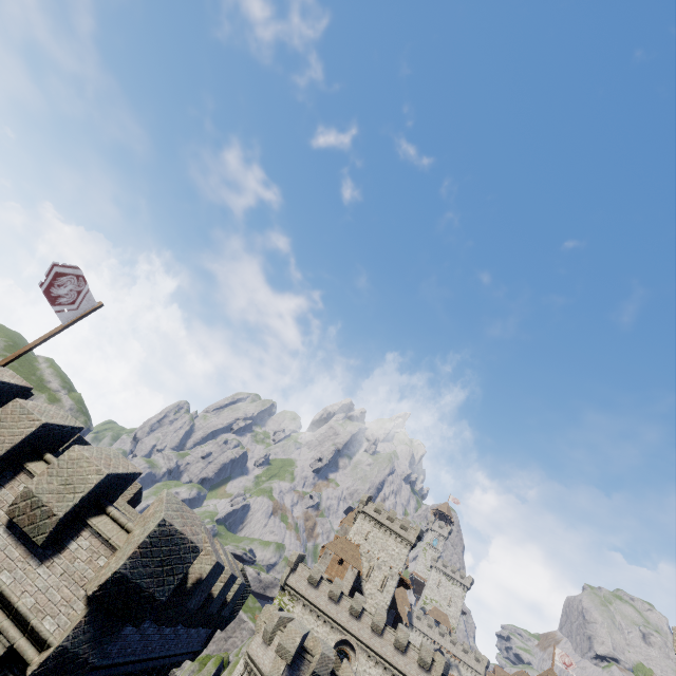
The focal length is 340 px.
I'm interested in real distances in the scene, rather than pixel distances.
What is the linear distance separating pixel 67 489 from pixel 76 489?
0.70 ft

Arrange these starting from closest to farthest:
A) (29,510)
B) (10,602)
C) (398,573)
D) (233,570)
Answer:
(10,602), (29,510), (233,570), (398,573)

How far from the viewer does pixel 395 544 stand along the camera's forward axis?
5722 cm

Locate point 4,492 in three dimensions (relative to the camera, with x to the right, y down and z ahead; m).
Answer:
(-8.16, 3.79, 8.27)

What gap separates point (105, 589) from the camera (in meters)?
6.94

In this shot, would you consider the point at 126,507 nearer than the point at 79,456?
No

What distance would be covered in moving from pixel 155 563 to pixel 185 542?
2.18ft

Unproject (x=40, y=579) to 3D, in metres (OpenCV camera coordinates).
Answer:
(-6.37, 5.17, 7.25)

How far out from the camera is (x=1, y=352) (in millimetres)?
79438

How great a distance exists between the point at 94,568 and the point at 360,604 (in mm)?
44321

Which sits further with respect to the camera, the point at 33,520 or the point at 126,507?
the point at 126,507

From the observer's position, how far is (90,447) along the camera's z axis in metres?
9.07

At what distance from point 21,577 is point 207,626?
7.85m

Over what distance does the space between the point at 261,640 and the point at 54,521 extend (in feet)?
89.8

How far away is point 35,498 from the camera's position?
7.83m

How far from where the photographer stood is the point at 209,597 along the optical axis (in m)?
11.0

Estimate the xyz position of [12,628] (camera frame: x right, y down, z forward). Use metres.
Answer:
(-6.53, 5.83, 6.77)

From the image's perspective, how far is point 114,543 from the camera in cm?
769

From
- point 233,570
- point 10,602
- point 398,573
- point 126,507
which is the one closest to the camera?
point 10,602

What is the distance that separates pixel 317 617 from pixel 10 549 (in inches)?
1747

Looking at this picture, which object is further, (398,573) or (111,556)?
(398,573)

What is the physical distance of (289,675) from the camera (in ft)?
76.7

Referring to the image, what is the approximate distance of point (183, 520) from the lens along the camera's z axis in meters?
8.37
